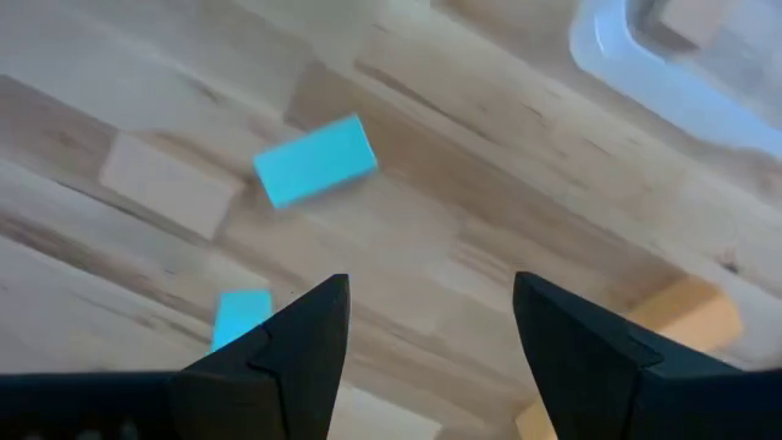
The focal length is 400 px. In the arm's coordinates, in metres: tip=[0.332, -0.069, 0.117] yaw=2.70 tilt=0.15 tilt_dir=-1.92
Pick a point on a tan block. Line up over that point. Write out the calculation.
Tan block: at (165, 183)
Where the gripper would land: (420, 206)
Offset right in the image ≈ -0.147 m
Offset up in the image ≈ 0.014 m
Image right, in the arm's axes = (cos(yaw), sin(yaw)) = (cos(2.70), sin(2.70)) = (-0.904, 0.427)
Image up, in the arm's axes = (-sin(yaw), cos(yaw)) = (-0.427, -0.904)
Move = offset right * image right + offset up * image up = -0.147 * (-0.904, 0.427) + 0.014 * (-0.427, -0.904) = (0.127, -0.075) m
Goal = tip + move = (0.332, -0.069) + (0.127, -0.075) = (0.459, -0.144) m
Length of the move = sqrt(0.127^2 + (-0.075)^2) = 0.147 m
Lined up already (within 0.02 m)? 0.147 >= 0.02, so no
